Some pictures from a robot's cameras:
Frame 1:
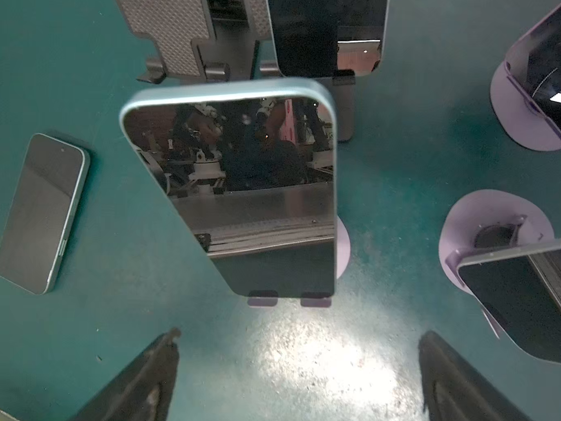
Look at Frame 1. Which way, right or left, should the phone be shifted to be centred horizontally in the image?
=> Right
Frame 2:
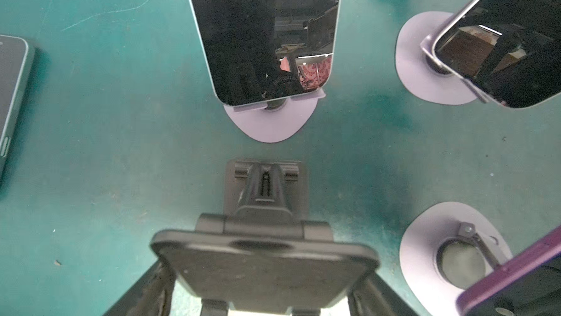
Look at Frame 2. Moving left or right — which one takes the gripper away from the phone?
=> Left
